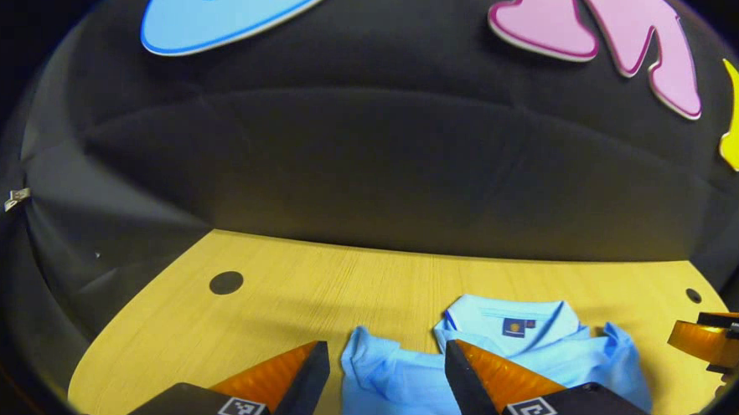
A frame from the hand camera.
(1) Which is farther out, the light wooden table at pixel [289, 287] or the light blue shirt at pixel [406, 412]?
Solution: light wooden table
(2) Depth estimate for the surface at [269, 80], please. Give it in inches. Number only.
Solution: 9.2
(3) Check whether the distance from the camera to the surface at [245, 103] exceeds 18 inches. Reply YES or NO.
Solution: NO
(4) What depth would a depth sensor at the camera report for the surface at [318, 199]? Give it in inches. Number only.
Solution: 13.4
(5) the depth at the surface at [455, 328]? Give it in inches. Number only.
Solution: 9.9
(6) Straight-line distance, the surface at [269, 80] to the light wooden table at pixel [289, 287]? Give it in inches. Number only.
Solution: 10.9
